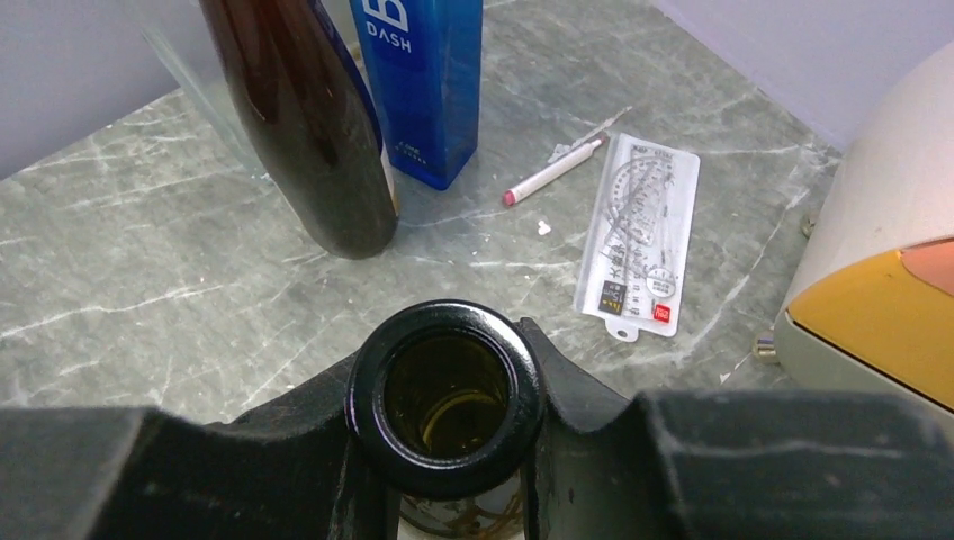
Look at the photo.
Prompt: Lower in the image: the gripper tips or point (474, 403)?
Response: point (474, 403)

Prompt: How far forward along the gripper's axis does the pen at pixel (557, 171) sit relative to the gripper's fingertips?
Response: approximately 9.9 in

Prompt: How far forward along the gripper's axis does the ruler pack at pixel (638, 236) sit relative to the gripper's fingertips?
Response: approximately 7.8 in

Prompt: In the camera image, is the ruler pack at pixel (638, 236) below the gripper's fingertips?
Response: no

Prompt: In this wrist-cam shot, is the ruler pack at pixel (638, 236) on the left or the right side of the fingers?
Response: right

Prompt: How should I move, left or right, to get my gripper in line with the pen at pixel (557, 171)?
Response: right

